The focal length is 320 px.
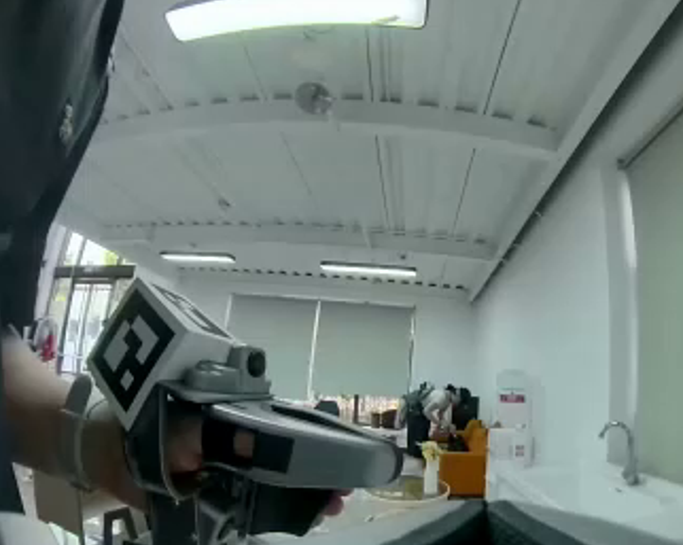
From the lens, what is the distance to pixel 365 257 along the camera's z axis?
456.6cm

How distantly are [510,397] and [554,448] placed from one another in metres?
0.61

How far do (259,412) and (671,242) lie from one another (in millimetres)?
1699

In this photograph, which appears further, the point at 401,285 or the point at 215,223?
the point at 401,285

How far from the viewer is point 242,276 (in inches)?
241.93

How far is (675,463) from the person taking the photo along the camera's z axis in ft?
2.09

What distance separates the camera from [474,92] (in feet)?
6.16

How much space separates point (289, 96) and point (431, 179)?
131.6 centimetres

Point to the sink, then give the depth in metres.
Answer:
(664, 497), 0.523 metres

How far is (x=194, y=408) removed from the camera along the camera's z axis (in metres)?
0.18

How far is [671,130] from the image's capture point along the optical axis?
1.02 metres

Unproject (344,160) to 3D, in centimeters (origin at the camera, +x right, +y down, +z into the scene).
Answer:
(-0.5, -95.2, 285.5)

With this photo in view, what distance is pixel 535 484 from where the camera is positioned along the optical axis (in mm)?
999

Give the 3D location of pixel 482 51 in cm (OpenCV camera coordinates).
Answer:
(66.8, -129.7, 160.3)

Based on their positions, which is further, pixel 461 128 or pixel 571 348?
pixel 461 128

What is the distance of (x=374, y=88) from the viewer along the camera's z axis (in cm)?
209.1

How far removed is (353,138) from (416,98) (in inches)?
25.57

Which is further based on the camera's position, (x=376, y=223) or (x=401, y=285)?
(x=401, y=285)
